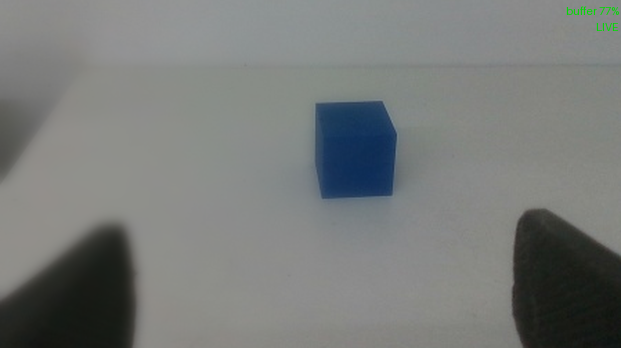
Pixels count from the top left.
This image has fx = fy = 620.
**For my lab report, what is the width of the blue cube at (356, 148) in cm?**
5.4 centimetres.

